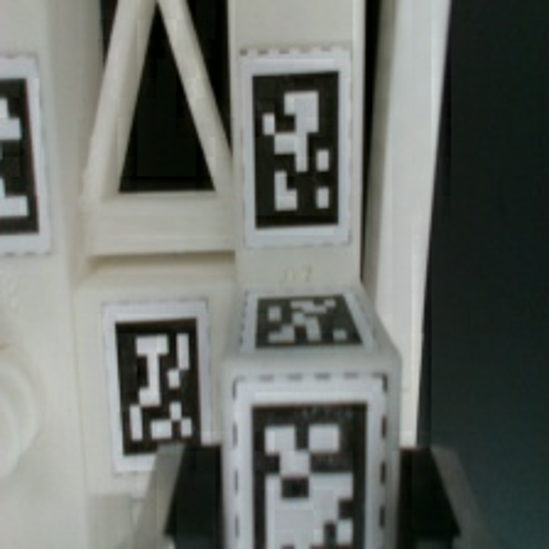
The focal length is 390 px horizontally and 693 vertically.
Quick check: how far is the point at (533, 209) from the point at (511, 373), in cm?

Looks like 4.6 centimeters.

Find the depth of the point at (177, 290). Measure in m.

The camera is 0.095 meters from the point at (177, 290).

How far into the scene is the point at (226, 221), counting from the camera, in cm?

Looks like 10.1 centimeters.

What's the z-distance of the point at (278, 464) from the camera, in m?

The depth is 0.064 meters.

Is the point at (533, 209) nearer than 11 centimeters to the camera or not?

No.

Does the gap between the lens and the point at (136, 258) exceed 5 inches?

No.

